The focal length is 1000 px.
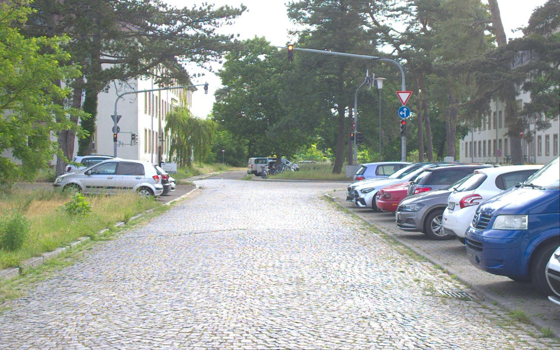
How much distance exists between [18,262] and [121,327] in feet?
16.8

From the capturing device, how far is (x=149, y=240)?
18.7 metres

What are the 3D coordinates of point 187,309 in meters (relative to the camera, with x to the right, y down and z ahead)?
(-0.93, 1.39, 10.21)

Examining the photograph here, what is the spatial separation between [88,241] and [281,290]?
7588mm

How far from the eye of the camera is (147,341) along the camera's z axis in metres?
8.42

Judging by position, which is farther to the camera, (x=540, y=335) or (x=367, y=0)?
(x=367, y=0)

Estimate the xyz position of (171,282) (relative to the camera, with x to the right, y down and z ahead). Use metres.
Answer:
(-1.34, 1.38, 12.52)

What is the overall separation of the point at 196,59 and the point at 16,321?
43.6m

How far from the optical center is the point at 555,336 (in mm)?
9297

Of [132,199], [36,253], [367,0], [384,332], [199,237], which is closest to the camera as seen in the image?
[384,332]

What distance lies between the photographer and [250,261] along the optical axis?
580 inches

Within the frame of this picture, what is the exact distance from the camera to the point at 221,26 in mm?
54929

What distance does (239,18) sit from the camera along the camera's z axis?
5713 cm

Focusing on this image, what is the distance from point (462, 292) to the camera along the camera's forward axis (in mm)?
12609

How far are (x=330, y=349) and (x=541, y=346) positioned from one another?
206 cm

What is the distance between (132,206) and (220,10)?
29151 mm

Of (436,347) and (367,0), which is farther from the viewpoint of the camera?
(367,0)

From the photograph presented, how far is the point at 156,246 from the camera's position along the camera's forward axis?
688 inches

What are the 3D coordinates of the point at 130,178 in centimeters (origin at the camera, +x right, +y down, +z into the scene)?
(-508, 23, 3444)

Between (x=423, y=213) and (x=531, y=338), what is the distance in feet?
35.0

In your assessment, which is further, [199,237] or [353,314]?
[199,237]

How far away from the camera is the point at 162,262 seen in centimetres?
1474

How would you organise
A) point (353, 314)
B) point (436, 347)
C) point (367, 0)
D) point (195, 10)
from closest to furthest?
point (436, 347)
point (353, 314)
point (195, 10)
point (367, 0)
